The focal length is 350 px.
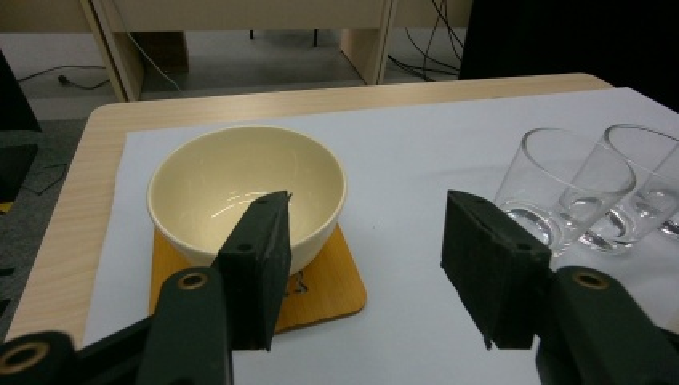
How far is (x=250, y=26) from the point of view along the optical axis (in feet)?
4.862

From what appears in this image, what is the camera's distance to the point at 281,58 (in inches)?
81.56

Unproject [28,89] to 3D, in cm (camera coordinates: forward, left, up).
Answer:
(159.3, 143.6, 48.1)

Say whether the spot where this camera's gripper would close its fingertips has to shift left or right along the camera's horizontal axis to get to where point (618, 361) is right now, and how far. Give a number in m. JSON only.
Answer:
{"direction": "right", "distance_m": 0.029}

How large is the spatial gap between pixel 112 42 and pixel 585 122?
5.277 feet

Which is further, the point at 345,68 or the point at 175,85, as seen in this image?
the point at 345,68

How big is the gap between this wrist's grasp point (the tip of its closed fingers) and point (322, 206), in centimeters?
13.7

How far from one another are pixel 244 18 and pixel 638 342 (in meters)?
1.650

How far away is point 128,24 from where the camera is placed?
134.6cm

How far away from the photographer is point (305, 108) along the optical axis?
1.488 feet

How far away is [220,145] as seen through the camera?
255mm

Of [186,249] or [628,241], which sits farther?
[628,241]

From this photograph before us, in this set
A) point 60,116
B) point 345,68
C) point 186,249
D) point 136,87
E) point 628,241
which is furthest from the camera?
point 345,68

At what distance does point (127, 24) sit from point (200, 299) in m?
1.655

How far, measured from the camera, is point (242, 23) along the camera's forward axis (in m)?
1.461

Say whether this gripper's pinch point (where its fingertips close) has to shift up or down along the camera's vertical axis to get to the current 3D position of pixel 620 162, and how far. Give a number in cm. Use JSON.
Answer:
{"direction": "up", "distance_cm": 2.9}

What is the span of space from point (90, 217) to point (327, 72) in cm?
184.0

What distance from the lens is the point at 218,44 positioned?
213.6cm

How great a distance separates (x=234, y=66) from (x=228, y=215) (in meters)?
1.906

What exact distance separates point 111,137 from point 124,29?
128.0cm

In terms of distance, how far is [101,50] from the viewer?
4.485ft

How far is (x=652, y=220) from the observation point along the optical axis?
25.9 centimetres

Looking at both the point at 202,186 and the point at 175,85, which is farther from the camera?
the point at 175,85

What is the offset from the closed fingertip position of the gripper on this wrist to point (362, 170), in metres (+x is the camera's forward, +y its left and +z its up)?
(0.230, -0.014, 0.029)

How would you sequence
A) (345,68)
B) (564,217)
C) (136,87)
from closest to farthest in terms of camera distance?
(564,217) < (136,87) < (345,68)

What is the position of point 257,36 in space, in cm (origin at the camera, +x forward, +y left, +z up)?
(227.9, 53.7, 103.4)

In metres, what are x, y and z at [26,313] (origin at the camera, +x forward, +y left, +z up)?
(0.235, 0.212, -0.082)
